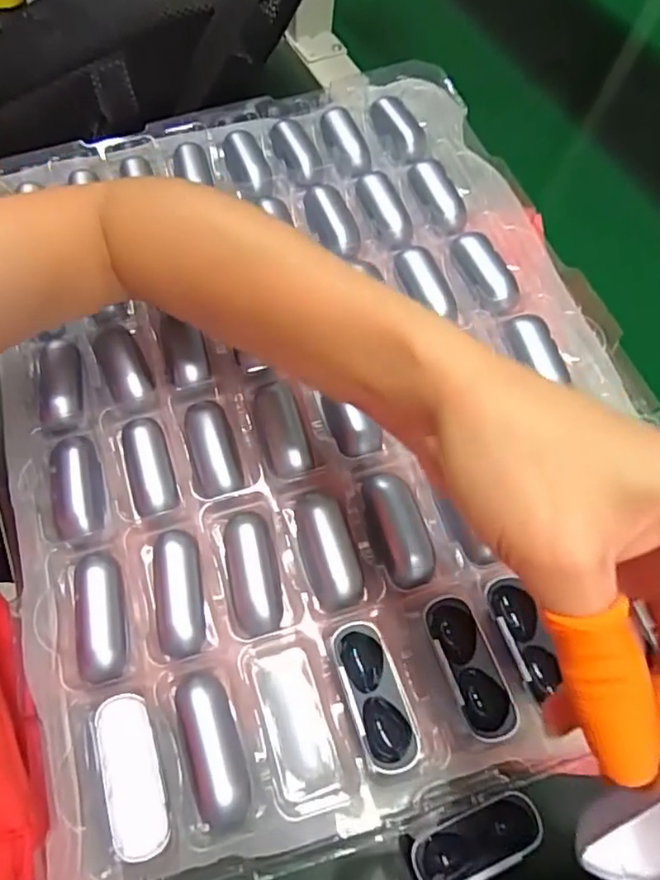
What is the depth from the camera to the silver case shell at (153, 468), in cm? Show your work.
Opposite edges: (138, 419), (159, 514)
True size across the view: about 5.2 cm
Apparent size = sqrt((159 - 138)^2 + (514 - 419)^2) = 97 px
Focal length: about 590 px
Distance = focal length * true size / apparent size = 590 * 5.2 / 97 = 31.6 cm
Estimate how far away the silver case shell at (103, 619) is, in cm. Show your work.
Opposite edges: (97, 554), (103, 682)
True size across the view: about 6.1 cm
Apparent size = sqrt((103 - 97)^2 + (682 - 554)^2) = 128 px
Distance = focal length * true size / apparent size = 590 * 6.1 / 128 = 28.1 cm
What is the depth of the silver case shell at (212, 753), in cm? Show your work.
Opposite edges: (196, 674), (232, 830)
True size across the view: about 7.0 cm
Apparent size = sqrt((232 - 196)^2 + (830 - 674)^2) = 160 px
Distance = focal length * true size / apparent size = 590 * 7.0 / 160 = 25.8 cm
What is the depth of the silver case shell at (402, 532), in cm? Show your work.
Opposite edges: (373, 475), (421, 586)
True size across the view: about 6.0 cm
Apparent size = sqrt((421 - 373)^2 + (586 - 475)^2) = 121 px
Distance = focal length * true size / apparent size = 590 * 6.0 / 121 = 29.3 cm
